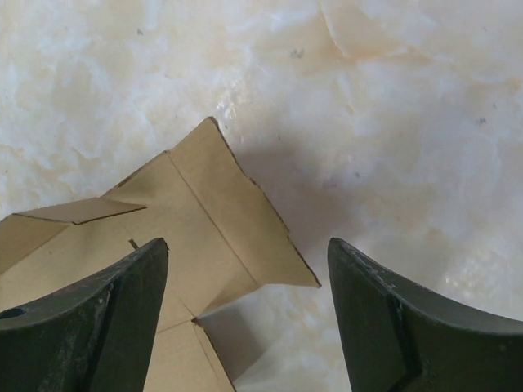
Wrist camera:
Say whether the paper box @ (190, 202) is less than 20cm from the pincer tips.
Yes
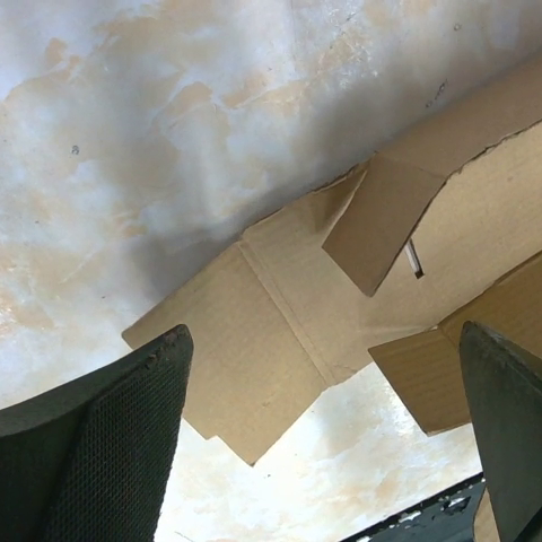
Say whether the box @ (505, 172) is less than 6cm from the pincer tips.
No
